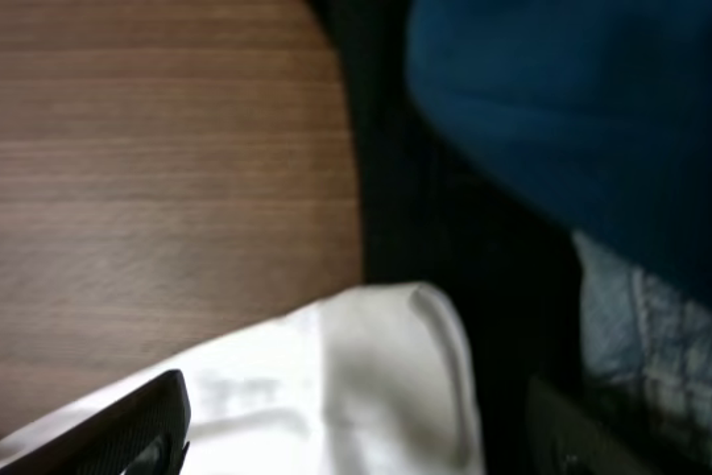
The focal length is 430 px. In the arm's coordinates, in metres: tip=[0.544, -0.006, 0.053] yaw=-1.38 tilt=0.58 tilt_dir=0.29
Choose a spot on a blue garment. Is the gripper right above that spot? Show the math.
Blue garment: pixel (612, 100)
Spot straight below the gripper: (372, 373)
Gap right in the picture ≈ 0.044 m
Gap up in the picture ≈ 0.055 m
Picture right, in the arm's axes = (cos(yaw), sin(yaw)) = (cos(-1.38), sin(-1.38)) = (0.190, -0.982)
Picture up, in the arm's axes = (-sin(yaw), cos(yaw)) = (0.982, 0.190)
Move = gap right × picture right + gap up × picture up = 0.044 × (0.190, -0.982) + 0.055 × (0.982, 0.190) = (0.062, -0.033) m
New position = tip + move = (0.544, -0.006) + (0.062, -0.033) = (0.606, -0.039) m
Distance to move = √(0.062² + (-0.033)²) = 0.070 m
Lined up (within 0.02 m)? 0.070 ≥ 0.02, so no
